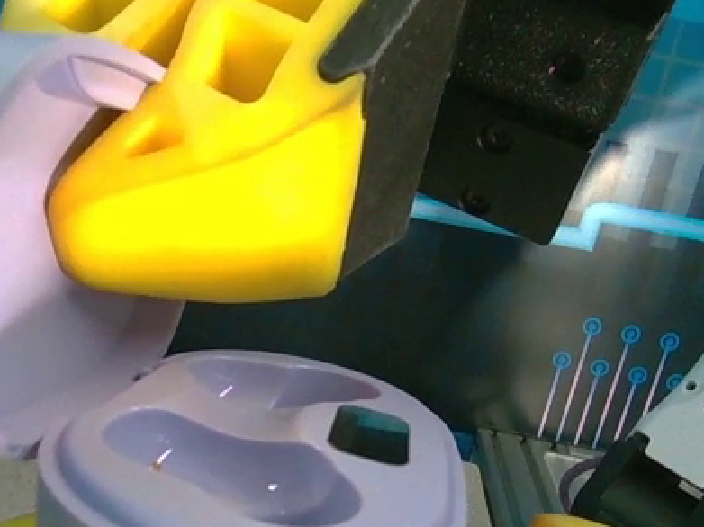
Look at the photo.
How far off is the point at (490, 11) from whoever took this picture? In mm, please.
About 125 mm from the camera.

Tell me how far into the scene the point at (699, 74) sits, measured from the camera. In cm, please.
62.4 cm.

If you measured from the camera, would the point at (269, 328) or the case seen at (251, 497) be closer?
Looks like the case seen at (251, 497).

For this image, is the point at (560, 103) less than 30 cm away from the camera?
yes

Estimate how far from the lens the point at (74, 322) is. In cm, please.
The depth is 8.8 cm.

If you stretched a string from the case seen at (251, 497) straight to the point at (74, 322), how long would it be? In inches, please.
Around 1.4 in.

